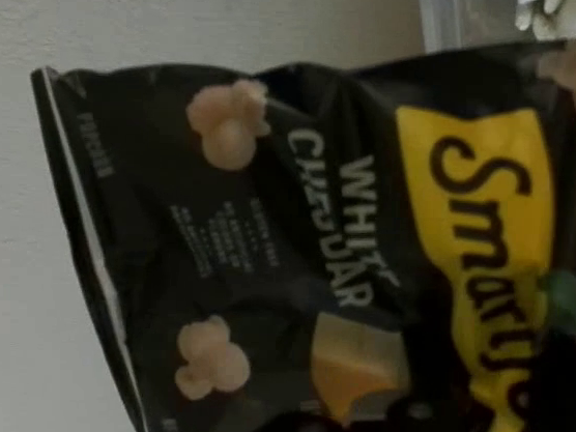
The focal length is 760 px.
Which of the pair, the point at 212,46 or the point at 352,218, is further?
the point at 212,46

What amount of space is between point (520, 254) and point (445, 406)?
0.095ft

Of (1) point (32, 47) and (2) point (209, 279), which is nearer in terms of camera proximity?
(2) point (209, 279)

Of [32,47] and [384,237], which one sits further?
[32,47]

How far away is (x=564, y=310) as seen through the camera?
0.421ft

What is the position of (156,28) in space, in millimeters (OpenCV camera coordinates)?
(-116, -166, 708)

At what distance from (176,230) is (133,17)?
0.577 m

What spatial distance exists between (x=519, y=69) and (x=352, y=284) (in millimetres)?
46

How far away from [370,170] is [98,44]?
572 millimetres

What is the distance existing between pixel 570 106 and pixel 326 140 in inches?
1.58

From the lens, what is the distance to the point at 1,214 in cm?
64.0

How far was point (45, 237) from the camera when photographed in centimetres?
68.5

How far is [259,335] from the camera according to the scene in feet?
0.468

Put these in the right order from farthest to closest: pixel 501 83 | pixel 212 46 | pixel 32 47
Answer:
pixel 212 46 → pixel 32 47 → pixel 501 83

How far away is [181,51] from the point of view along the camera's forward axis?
2.441 feet

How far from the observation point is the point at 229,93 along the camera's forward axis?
0.438ft

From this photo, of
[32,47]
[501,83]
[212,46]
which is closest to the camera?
[501,83]

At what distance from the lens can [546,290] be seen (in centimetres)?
12.8

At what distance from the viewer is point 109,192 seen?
139 millimetres

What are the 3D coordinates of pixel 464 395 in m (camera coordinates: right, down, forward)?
(0.032, 0.033, 0.134)

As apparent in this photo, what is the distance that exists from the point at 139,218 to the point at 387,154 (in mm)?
46

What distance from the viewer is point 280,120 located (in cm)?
13.2

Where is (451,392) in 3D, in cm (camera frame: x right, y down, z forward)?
(3.0, 3.2, 13.4)
